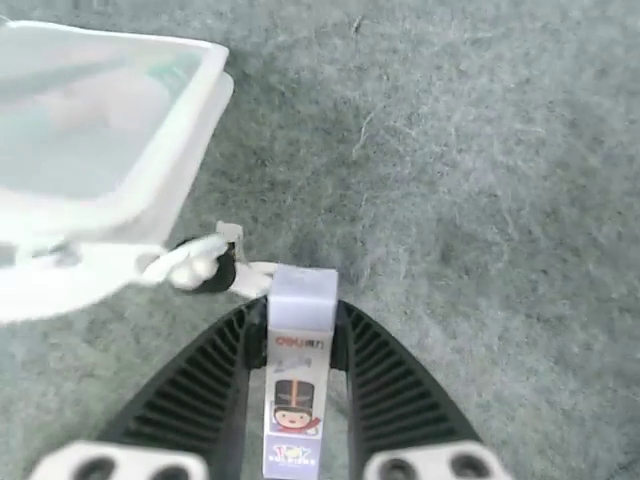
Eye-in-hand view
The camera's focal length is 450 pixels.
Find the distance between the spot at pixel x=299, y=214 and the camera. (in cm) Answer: ~26.1 cm
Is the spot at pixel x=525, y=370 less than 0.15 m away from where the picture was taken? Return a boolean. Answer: false
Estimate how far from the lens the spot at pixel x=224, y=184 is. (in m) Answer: ~0.267 m
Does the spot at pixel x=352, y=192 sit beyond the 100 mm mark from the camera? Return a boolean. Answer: true
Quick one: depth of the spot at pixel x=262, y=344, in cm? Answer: ~12.2 cm
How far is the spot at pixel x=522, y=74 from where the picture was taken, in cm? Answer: ~26.2 cm
